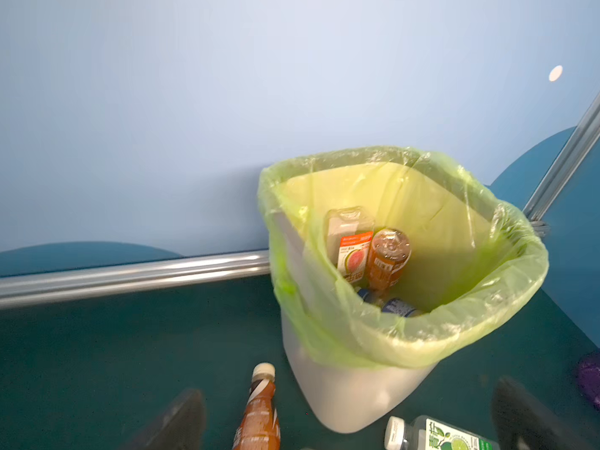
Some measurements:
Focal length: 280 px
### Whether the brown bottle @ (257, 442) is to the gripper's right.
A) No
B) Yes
A

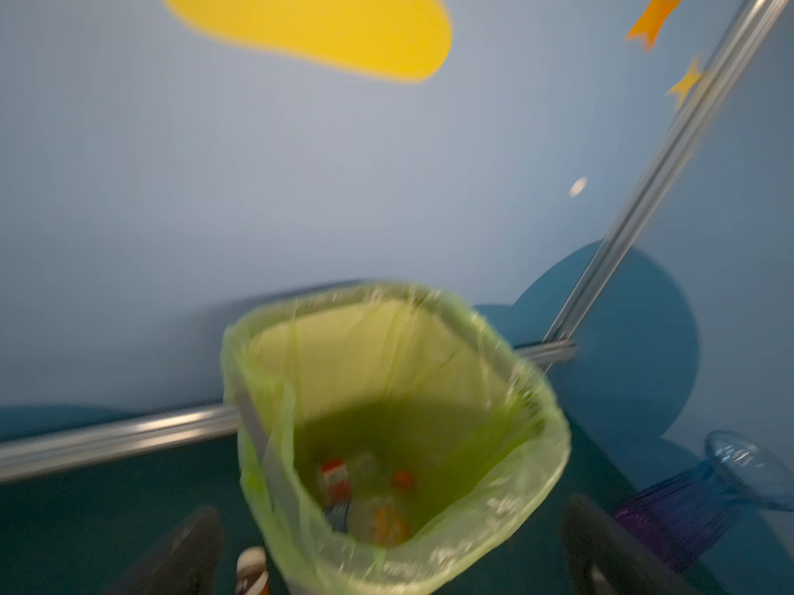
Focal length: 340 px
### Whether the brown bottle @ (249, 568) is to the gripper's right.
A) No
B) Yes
A

